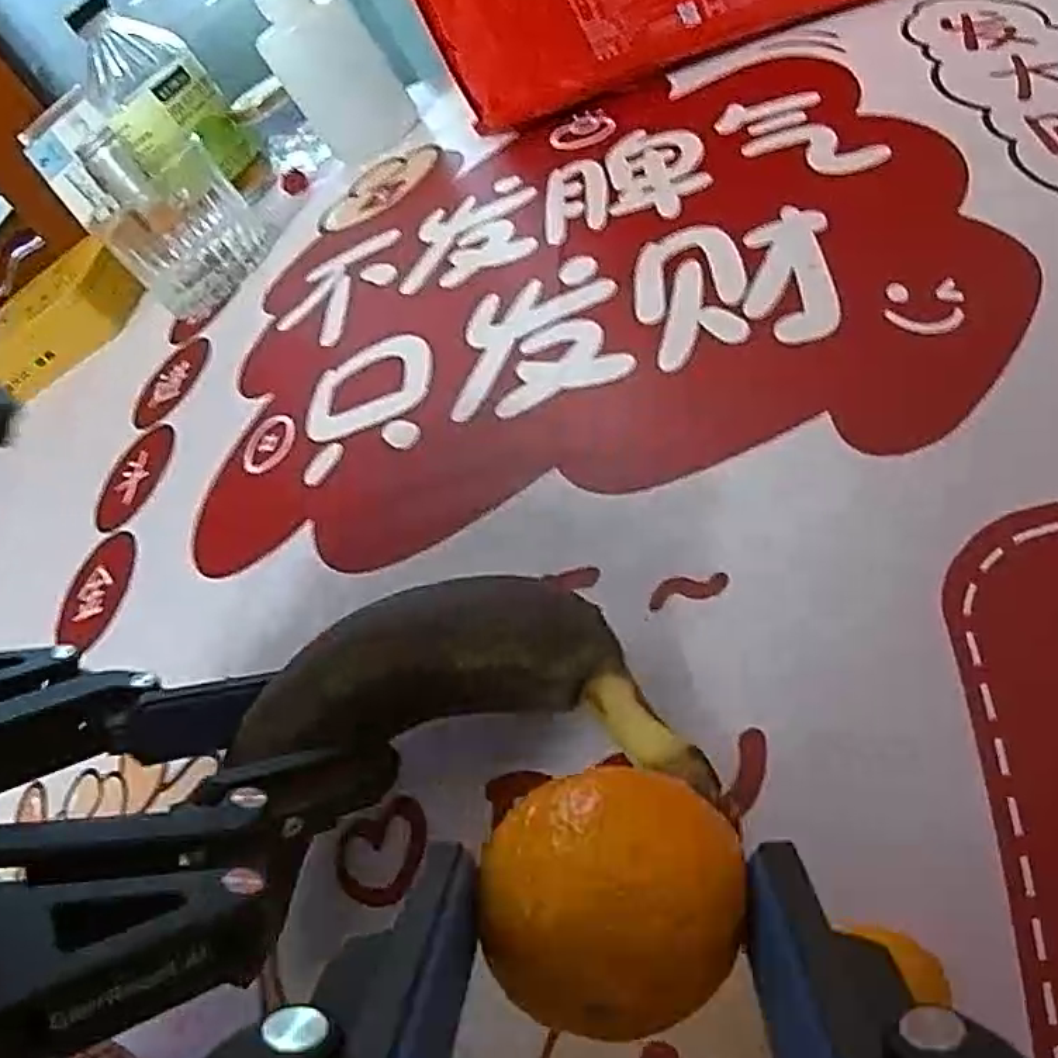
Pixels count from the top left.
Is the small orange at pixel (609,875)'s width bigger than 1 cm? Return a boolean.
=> true
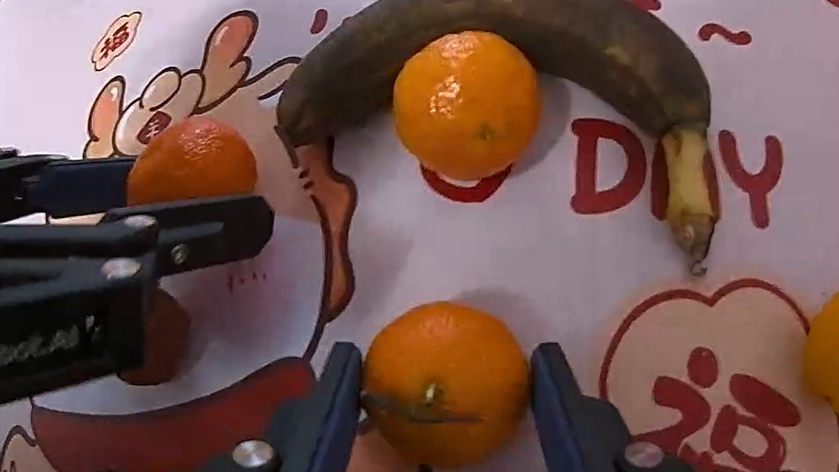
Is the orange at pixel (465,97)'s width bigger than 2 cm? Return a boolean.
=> true
